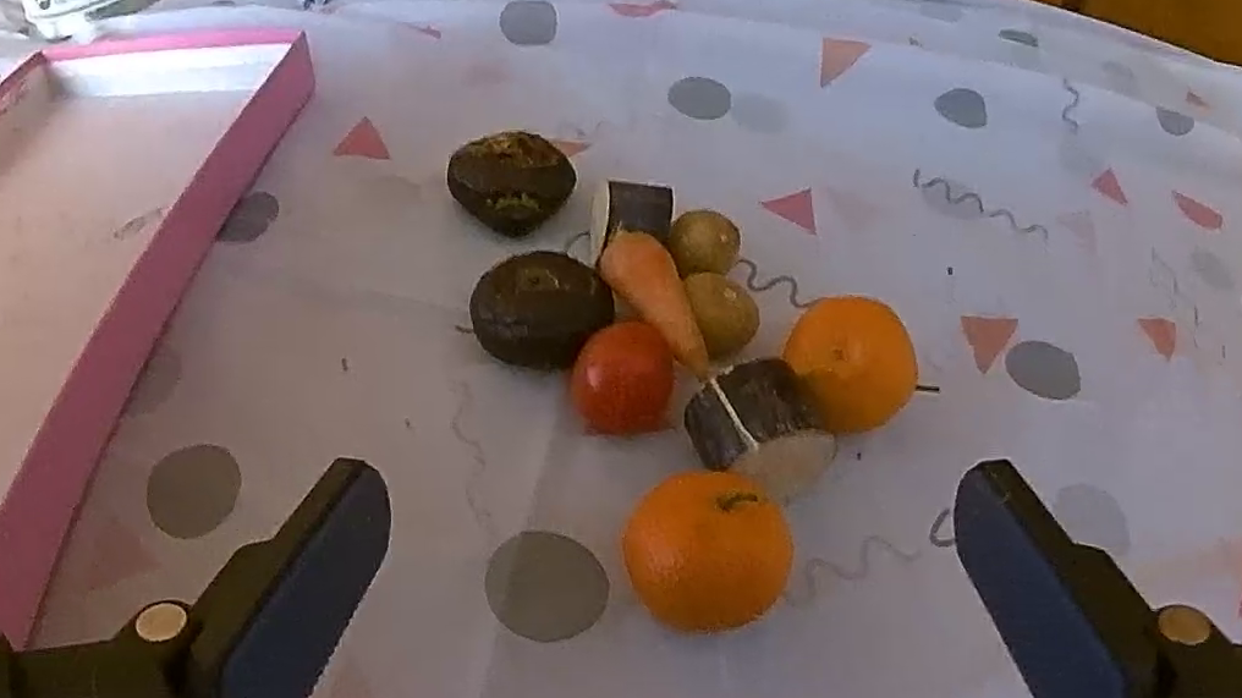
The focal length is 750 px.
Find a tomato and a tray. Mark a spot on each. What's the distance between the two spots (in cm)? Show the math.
Tomato: at (621, 379), depth ≈ 20.2 cm
Tray: at (77, 197), depth ≈ 25.1 cm
Offset across the image ≈ 25.0 cm
Depth offset = 25.1 - 20.2 = 4.9 cm
Straight-line distance = √(offset across the image² + depth offset²) = √(25.0² + 4.9²) = 25.5 cm
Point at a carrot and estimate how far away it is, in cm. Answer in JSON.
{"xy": [635, 263], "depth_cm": 22.8}
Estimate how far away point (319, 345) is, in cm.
21.8
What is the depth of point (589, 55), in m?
0.374
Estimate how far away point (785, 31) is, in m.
0.370
